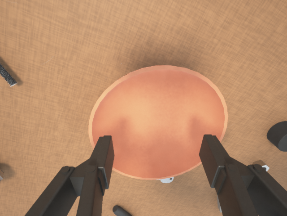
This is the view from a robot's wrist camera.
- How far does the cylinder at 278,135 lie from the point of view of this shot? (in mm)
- Seen from the camera, the cylinder at 278,135 lies at a depth of 208 mm.
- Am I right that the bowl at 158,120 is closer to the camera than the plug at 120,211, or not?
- yep
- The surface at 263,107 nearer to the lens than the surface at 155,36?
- nope
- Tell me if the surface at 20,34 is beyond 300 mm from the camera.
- nope
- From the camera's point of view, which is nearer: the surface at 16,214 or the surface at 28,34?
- Between the surface at 28,34 and the surface at 16,214, the nearer to the camera turns out to be the surface at 28,34.
